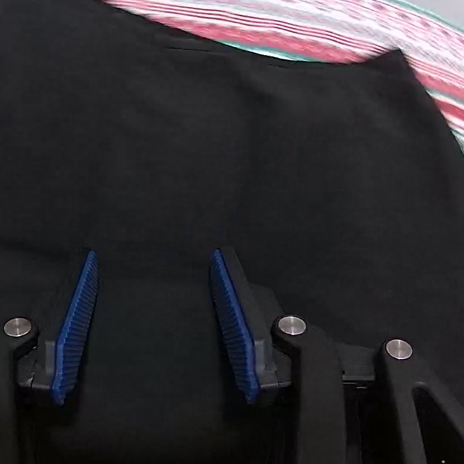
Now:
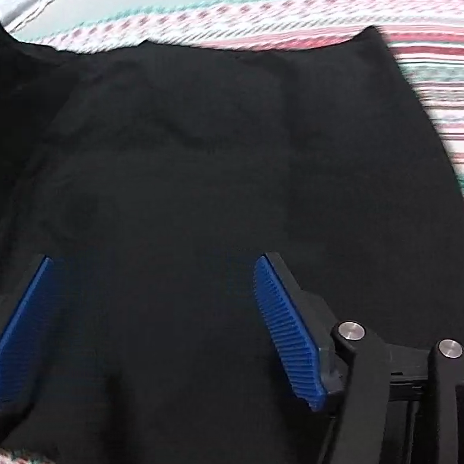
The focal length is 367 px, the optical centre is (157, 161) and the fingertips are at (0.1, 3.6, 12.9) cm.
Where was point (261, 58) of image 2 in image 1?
[236, 55]
